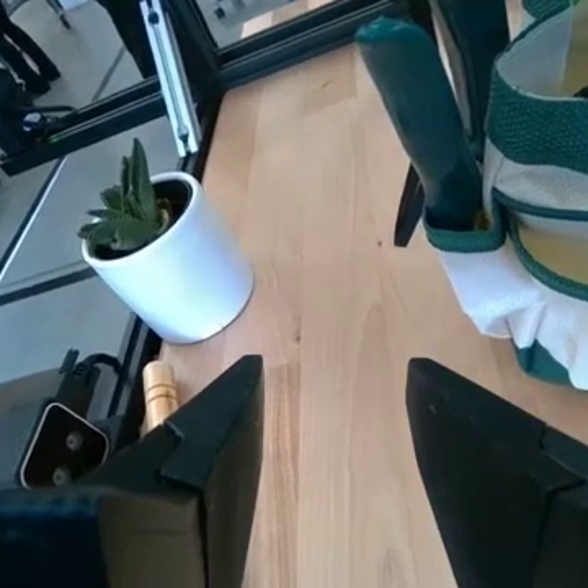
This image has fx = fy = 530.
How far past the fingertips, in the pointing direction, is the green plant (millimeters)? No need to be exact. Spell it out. one hundred seventy-eight millimetres
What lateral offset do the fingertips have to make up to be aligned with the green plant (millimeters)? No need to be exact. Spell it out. left ninety-five millimetres
